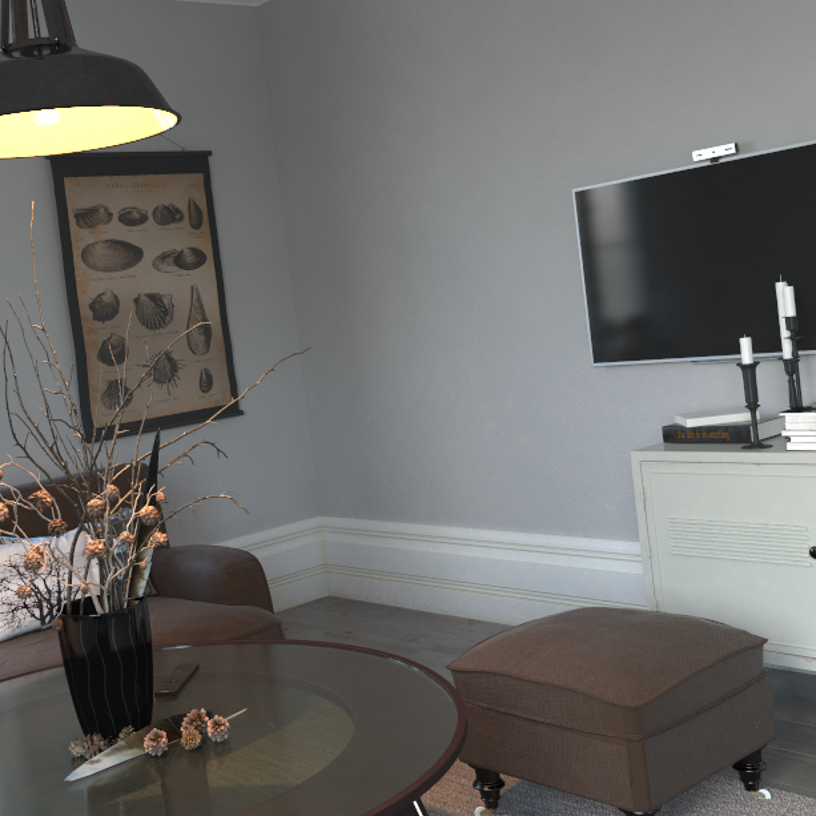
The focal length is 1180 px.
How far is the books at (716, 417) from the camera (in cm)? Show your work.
Endpoints: (674, 420), (750, 414)
True size ~ 22.2 cm
Size in the image = sqrt((750 - 674)**2 + (420 - 414)**2) = 76 px
Depth = focal length * true size / size in the image = 1180 * 22.2 / 76 = 344.7 cm
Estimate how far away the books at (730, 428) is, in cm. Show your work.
Endpoints: (662, 437), (784, 426)
True size ~ 35.6 cm
Size in the image = sqrt((784 - 662)**2 + (437 - 426)**2) = 122 px
Depth = focal length * true size / size in the image = 1180 * 35.6 / 122 = 344.3 cm
